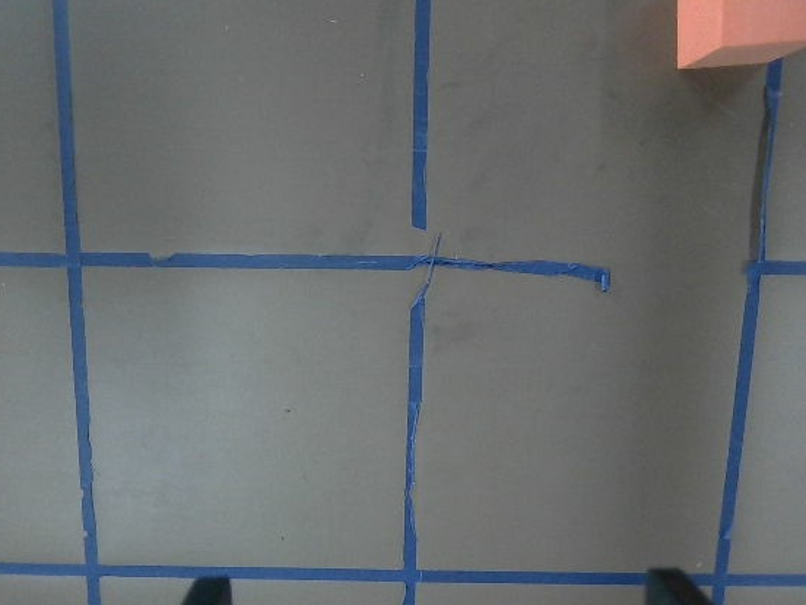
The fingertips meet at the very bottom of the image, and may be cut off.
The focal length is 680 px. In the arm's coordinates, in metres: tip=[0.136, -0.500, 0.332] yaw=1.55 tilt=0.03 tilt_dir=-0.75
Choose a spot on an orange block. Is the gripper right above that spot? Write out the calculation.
Orange block: pixel (726, 28)
Where the gripper would land: (410, 369)
Error right in the image ≈ 0.188 m
Error up in the image ≈ 0.212 m
Image right, in the arm's axes = (cos(yaw), sin(yaw)) = (cos(1.55), sin(1.55)) = (0.021, 1.000)
Image up, in the arm's axes = (-sin(yaw), cos(yaw)) = (-1.000, 0.021)
Move = error right × image right + error up × image up = 0.188 × (0.021, 1.000) + 0.212 × (-1.000, 0.021) = (-0.208, 0.192) m
Goal = tip + move = (0.136, -0.500) + (-0.208, 0.192) = (-0.072, -0.308) m
Distance to move = √((-0.208)² + 0.192²) = 0.283 m
Lined up (within 0.02 m)? 0.283 ≥ 0.02, so no
